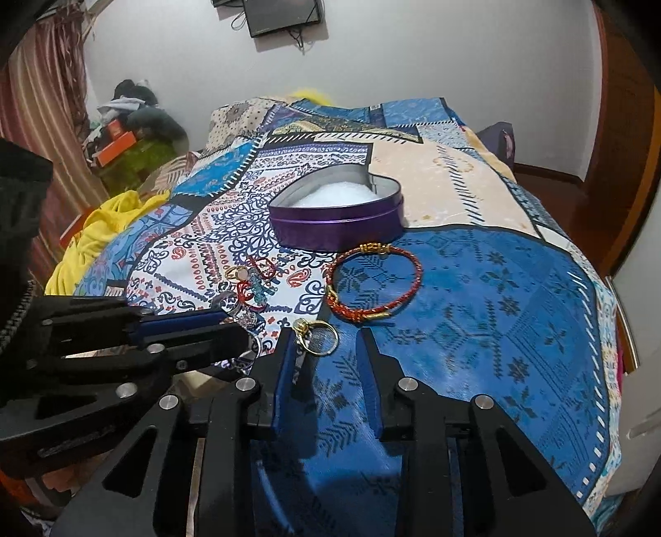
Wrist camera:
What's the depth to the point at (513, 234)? About 15.5 centimeters from the camera.
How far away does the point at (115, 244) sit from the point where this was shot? Maybe 20.8 centimeters.
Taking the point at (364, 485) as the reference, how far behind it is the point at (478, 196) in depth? It's 12.2 centimeters farther away.
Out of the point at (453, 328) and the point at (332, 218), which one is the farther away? The point at (332, 218), by depth.
